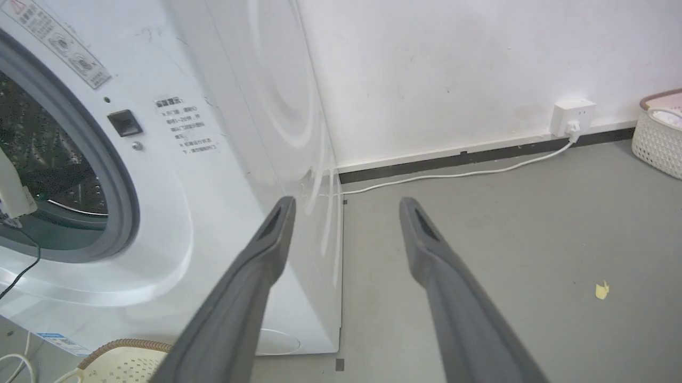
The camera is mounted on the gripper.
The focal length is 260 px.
From the camera's viewpoint, is the spot at column 563, row 265 closer in than the spot at column 215, row 165? Yes or no? no
Give the depth of the spot at column 303, row 92 relative to the camera. I need it in inches. 21.2in, roughly.
Which one is closer up, the spot at column 589, row 253 or the spot at column 98, row 131? Pretty sure it's the spot at column 98, row 131.
depth of the spot at column 444, row 224
I need it in inches. 26.8in, roughly.
Is the gap between the camera and the spot at column 58, row 27 smaller than 16in? Yes or no? yes
How far is the spot at column 444, row 224 located from the spot at column 303, row 92 in inches? 18.4in
